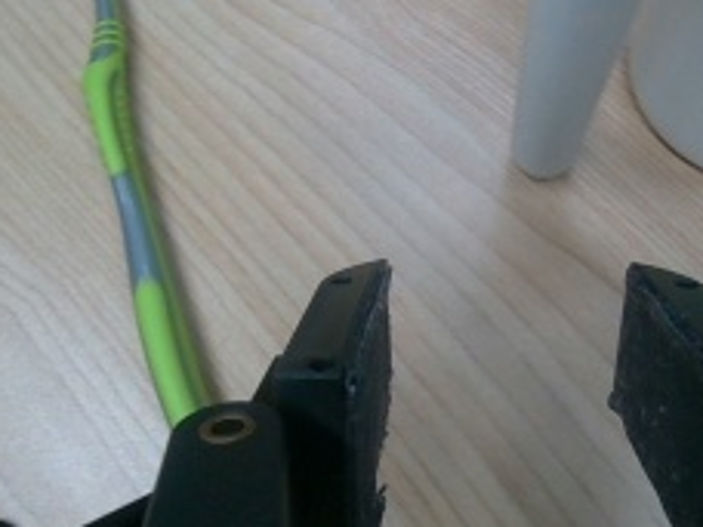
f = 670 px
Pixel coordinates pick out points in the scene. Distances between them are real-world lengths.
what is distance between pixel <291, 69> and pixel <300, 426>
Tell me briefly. Around 14.3 centimeters.
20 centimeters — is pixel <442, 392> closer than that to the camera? Yes.
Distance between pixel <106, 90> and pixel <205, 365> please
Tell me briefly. 7.8 centimeters
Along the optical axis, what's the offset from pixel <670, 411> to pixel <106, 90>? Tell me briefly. Estimated 10.8 centimeters.
